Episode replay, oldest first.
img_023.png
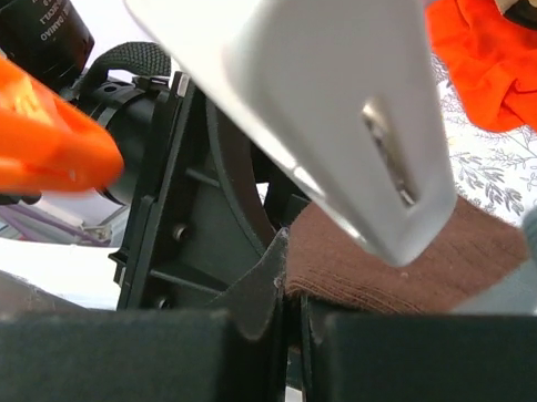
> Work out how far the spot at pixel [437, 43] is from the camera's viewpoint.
57.4 centimeters
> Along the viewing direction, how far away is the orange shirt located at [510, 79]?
46.7 centimeters
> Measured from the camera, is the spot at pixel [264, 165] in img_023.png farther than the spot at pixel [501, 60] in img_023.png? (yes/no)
no
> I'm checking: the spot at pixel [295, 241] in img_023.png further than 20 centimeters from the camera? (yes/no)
no
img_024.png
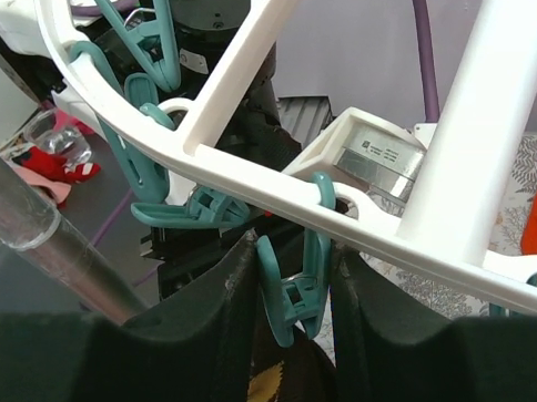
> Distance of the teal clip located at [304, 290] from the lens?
14.4 centimeters
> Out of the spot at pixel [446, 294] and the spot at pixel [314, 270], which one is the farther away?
the spot at pixel [446, 294]
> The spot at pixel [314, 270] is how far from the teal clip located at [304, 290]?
0.8 centimeters
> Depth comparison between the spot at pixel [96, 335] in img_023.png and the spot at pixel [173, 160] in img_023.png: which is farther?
the spot at pixel [173, 160] in img_023.png
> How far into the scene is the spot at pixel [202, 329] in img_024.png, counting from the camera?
6.9 centimeters
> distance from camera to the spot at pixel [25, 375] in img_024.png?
3.3 centimeters
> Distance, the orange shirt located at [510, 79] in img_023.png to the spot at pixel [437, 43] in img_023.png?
13.8 centimeters
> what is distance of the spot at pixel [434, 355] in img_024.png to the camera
4.1 centimeters
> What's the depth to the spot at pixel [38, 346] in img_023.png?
3.5 centimeters
